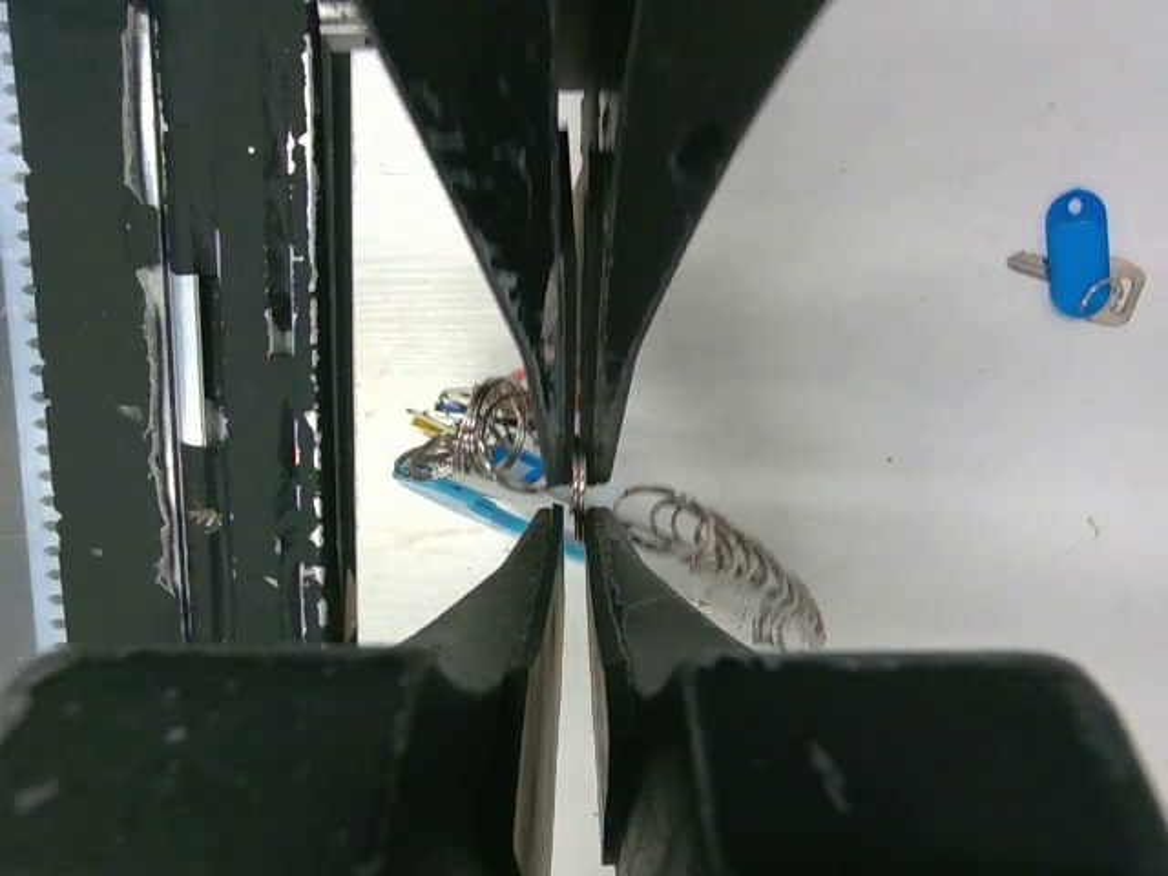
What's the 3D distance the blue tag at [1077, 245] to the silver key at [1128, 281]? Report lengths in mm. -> 28 millimeters.
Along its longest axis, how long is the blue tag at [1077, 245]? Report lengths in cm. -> 4.8 centimeters.
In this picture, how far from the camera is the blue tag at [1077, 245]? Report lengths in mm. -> 271 millimeters.
